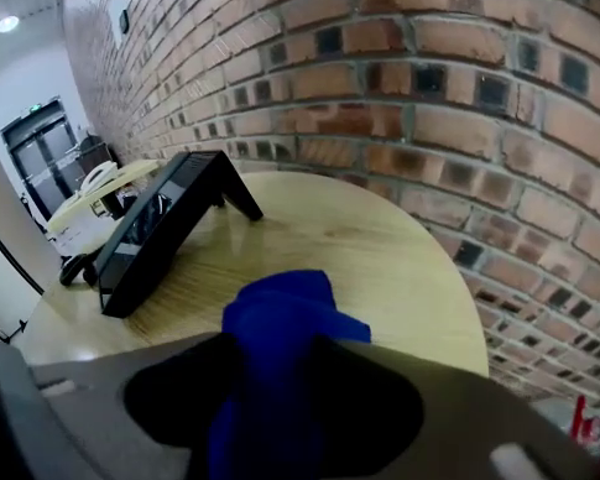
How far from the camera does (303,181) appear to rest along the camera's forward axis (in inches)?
13.40

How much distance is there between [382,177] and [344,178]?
0.234ft

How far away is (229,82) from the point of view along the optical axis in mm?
330

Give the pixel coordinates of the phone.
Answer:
[166, 225]

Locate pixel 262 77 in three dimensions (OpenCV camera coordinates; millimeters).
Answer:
(-61, -317, 291)

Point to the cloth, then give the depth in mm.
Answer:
[283,355], 91 mm

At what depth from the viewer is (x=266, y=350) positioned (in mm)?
91

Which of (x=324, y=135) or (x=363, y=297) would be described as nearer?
(x=363, y=297)

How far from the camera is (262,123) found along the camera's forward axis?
14.17 inches

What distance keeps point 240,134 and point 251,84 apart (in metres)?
0.128

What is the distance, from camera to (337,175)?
34.6cm

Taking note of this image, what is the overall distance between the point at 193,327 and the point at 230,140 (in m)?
0.474

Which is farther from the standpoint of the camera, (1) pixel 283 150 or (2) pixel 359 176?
(1) pixel 283 150

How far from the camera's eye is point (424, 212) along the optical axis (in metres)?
0.290

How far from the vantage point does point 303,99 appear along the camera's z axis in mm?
286

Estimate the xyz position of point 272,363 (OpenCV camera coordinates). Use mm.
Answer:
(-13, 66, 88)

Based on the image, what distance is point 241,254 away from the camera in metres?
0.197

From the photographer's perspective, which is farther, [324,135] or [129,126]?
[129,126]

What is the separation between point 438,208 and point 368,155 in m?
0.143
